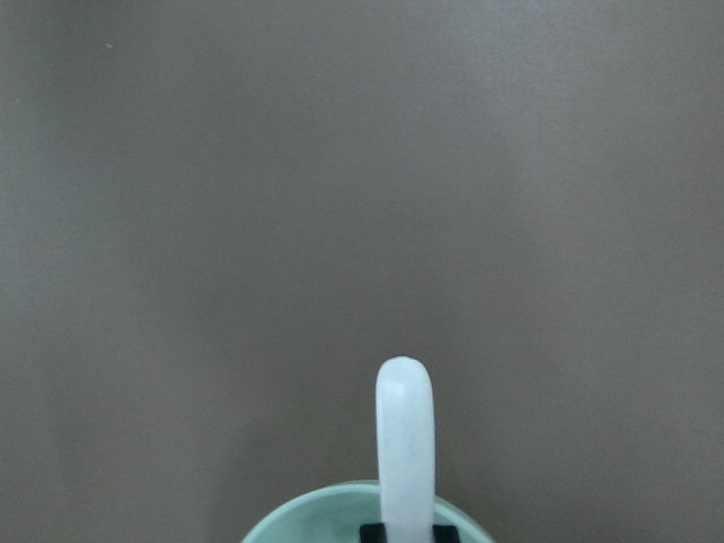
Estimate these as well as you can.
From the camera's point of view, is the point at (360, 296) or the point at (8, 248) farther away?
point at (8, 248)
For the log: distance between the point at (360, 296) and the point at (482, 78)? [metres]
0.127
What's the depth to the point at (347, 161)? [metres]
0.277
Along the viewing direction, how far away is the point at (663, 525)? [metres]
0.232
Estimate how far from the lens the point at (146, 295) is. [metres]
0.298
